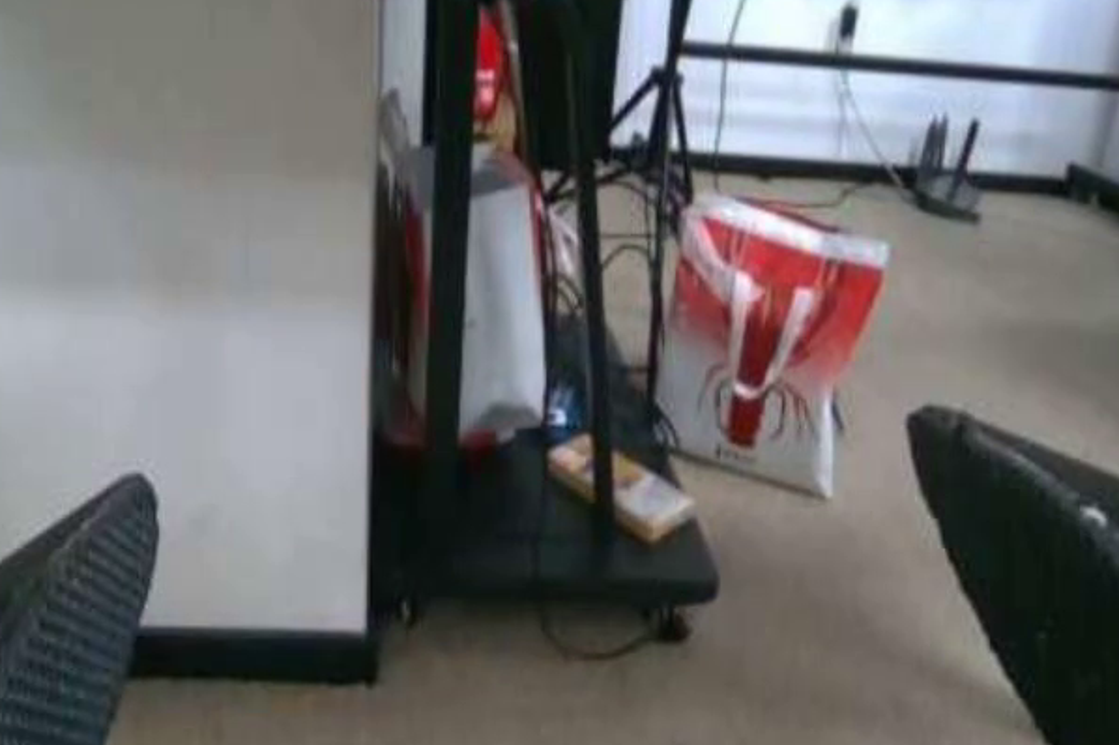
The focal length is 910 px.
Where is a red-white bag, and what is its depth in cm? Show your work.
Pixel: (771, 296)
Endpoints: (666, 320), (847, 363)
Apparent span = √((847 − 666)² + (363 − 320)²) = 186 px
Actual span ≈ 26.2 cm
Distance from the camera = focal length × actual span ÷ apparent span = 910 × 26.2 ÷ 186 = 128.2 cm
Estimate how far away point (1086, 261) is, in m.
2.492
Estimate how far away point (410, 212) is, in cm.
113.6
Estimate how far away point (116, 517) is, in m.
0.106
